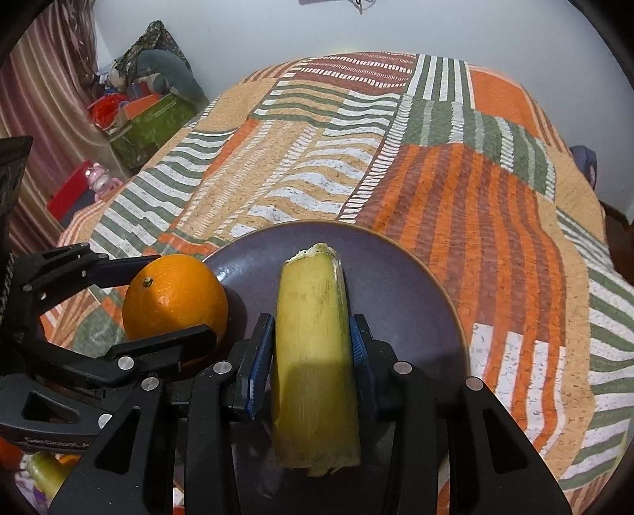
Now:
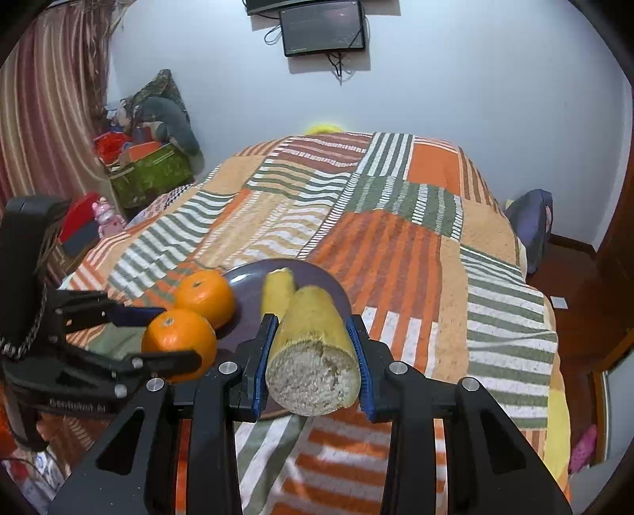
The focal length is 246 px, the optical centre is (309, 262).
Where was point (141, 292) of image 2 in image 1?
hidden
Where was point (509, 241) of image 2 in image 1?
[595, 207]
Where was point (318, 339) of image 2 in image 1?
moved
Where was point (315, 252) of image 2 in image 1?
[370, 209]
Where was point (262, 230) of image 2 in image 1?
[277, 173]
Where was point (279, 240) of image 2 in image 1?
[306, 187]
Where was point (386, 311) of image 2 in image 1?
[505, 331]
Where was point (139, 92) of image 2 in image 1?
[130, 50]
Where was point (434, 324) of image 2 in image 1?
[562, 350]
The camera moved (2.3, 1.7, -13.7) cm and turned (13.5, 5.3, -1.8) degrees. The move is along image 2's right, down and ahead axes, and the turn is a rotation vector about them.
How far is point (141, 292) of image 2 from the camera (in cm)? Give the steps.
Same point in image 1: hidden, so can't triangulate
Depth by eye: about 30.1 cm
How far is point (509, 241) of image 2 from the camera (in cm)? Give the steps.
Same point in image 1: (595, 207)
Lens distortion: too large to triangulate
Depth by eye: about 32.4 cm
